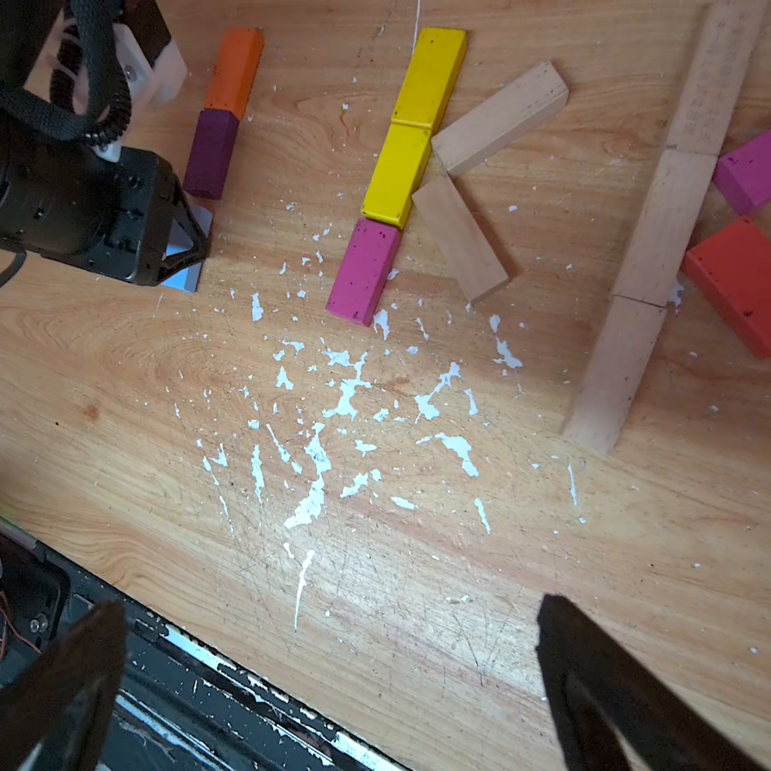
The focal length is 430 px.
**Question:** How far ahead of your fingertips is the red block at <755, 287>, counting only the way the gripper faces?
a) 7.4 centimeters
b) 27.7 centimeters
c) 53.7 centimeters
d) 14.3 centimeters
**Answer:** d

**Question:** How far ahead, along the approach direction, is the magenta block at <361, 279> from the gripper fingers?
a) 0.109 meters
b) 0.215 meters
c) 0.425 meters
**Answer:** b

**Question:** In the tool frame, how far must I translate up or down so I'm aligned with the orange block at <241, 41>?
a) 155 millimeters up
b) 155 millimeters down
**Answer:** a

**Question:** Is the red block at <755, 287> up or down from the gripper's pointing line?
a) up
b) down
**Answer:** a

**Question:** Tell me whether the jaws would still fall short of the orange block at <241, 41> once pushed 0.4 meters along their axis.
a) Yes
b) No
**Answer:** b

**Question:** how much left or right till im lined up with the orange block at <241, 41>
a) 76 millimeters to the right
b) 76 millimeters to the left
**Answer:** b

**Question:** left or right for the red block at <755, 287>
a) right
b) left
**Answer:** a

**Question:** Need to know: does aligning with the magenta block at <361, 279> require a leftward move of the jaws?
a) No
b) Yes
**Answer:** a

